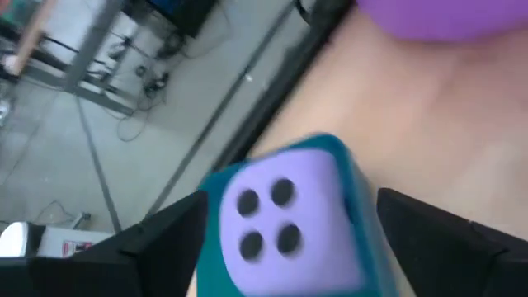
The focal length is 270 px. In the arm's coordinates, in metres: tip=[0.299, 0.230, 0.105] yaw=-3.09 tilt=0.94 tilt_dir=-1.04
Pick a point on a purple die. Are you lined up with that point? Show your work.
Purple die: at (289, 223)
Where the gripper would land if it went straight down: (316, 210)
Offset right in the picture ≈ -0.015 m
Offset up in the picture ≈ -0.004 m
Picture right, in the arm's axes = (cos(yaw), sin(yaw)) = (cos(-3.09), sin(-3.09)) = (-0.999, -0.052)
Picture up, in the arm's axes = (-sin(yaw), cos(yaw)) = (0.052, -0.999)
Move = offset right * picture right + offset up * picture up = -0.015 * (-0.999, -0.052) + (-0.004) * (0.052, -0.999) = (0.015, 0.005) m
Target = tip + move = (0.299, 0.230) + (0.015, 0.005) = (0.314, 0.235) m
Distance to move = sqrt(0.015^2 + 0.005^2) = 0.016 m
Lined up (within 0.02 m)? 0.016 < 0.02, so yes
